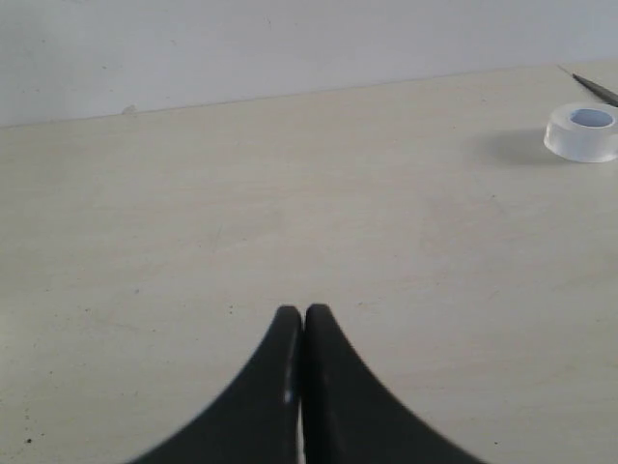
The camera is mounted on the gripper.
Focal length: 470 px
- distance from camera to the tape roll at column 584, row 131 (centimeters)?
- 47.5 cm from the camera.
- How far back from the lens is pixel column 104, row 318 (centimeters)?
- Maybe 36.2 cm.
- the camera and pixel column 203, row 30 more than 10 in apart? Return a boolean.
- true
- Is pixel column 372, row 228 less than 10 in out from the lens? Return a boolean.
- false
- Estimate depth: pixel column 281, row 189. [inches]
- Depth: 19.3 in.
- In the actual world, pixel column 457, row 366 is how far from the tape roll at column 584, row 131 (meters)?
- roughly 0.308 m
